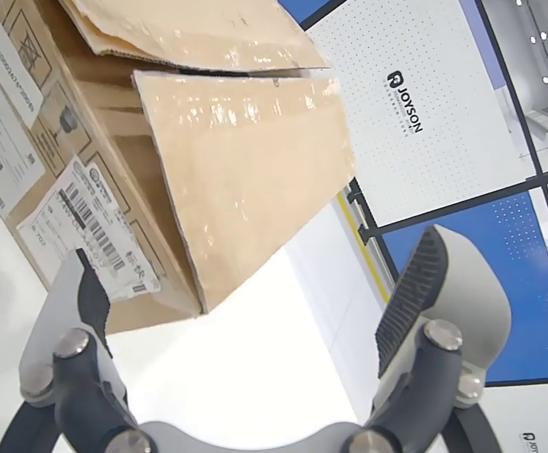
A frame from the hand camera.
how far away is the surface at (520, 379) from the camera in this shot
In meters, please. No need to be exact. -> 2.4
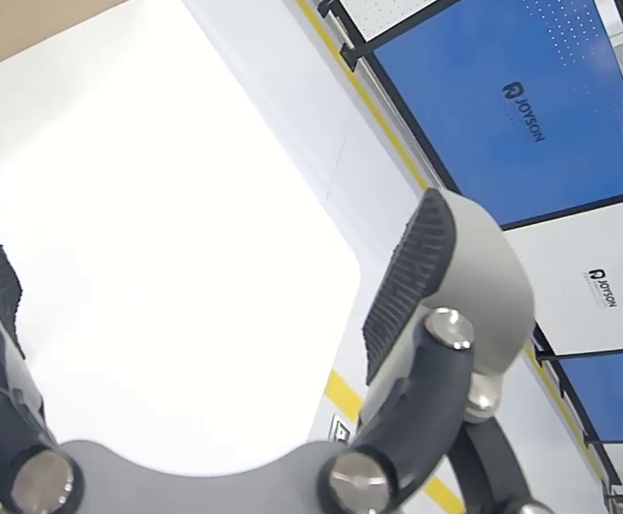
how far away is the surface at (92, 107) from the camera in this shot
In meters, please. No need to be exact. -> 0.3
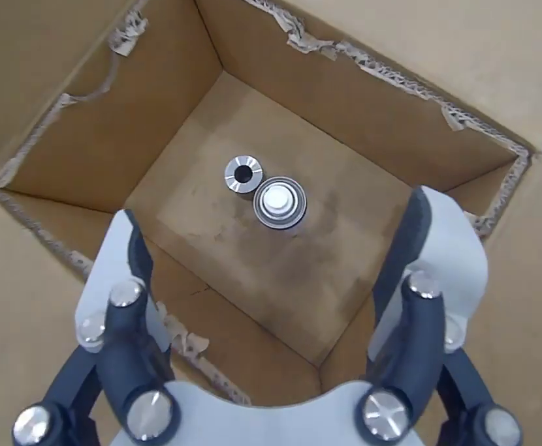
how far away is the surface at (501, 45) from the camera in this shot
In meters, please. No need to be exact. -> 0.2
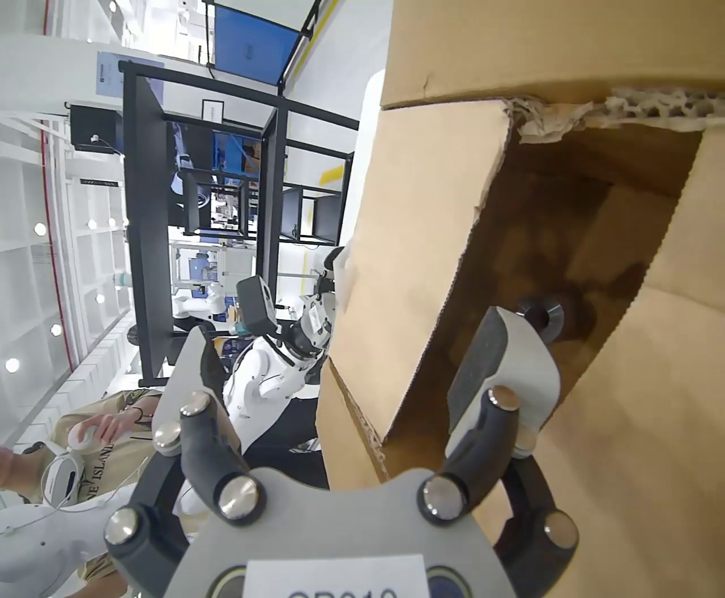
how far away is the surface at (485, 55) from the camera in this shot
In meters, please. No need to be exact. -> 0.1
